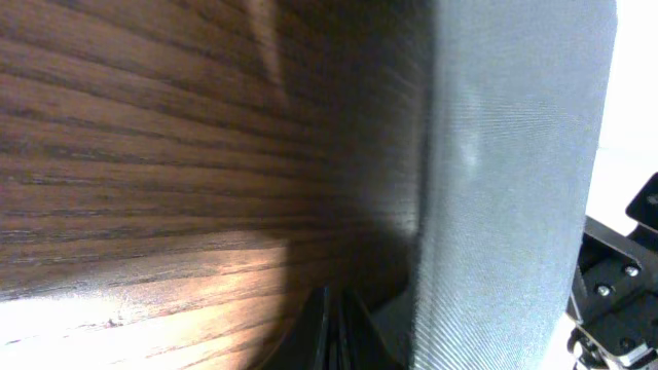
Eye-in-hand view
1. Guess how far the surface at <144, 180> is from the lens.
Around 71 millimetres
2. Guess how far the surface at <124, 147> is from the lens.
Around 66 millimetres
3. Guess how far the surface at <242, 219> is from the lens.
Around 96 millimetres
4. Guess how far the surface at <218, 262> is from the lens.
Around 96 millimetres
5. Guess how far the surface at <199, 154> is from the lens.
Around 79 millimetres
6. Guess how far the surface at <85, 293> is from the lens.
Around 71 millimetres
